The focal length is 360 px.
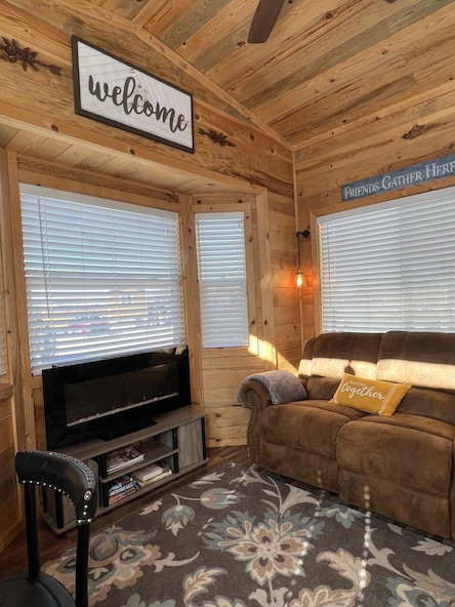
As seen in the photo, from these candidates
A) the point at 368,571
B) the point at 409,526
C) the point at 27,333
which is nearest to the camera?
the point at 368,571

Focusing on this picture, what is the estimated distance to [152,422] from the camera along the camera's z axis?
2.97 meters

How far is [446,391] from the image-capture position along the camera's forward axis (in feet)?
8.49

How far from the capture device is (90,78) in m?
2.43

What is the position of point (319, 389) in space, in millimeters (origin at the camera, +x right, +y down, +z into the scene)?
(830, 770, 3169)

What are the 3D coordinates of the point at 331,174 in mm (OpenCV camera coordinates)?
(1110, -1350, 3794)

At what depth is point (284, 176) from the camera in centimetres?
397

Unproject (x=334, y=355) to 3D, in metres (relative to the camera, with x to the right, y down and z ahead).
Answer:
(1.00, 0.48, 3.29)

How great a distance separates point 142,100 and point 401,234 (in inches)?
96.4

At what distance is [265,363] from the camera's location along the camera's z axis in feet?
12.0

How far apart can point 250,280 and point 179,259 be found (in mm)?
732

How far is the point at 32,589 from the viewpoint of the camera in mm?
1238

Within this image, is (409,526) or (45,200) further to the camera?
(45,200)

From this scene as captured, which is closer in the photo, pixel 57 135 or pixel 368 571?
pixel 368 571

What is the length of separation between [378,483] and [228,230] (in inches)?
101

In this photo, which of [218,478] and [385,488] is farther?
[218,478]

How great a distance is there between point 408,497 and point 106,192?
3098 mm

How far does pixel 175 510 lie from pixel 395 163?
3.43m

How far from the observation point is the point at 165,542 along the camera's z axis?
7.02 ft

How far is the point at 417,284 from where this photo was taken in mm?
3201

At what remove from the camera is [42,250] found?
272 centimetres

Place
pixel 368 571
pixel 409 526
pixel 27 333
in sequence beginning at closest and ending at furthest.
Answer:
pixel 368 571
pixel 409 526
pixel 27 333

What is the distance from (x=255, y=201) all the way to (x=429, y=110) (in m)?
1.71
